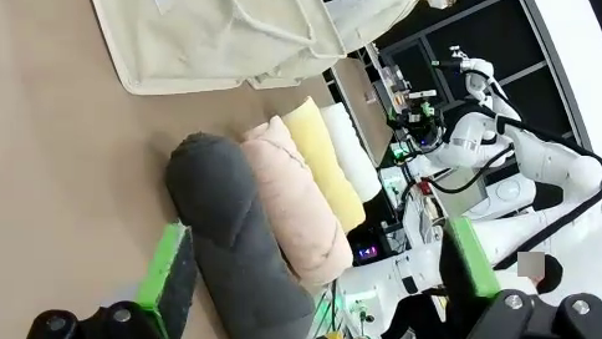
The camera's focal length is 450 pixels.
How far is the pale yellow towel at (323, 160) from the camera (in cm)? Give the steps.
Actual size: about 20.3 cm
Opposite edges: (297, 109), (357, 224)
Size in pixels = sqrt((357 - 297)^2 + (224 - 109)^2) = 130 px
Distance = focal length * actual size / size in pixels = 450 * 20.3 / 130 = 70.3 cm
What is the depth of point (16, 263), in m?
0.21
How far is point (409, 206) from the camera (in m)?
2.39
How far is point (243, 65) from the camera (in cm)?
51.7
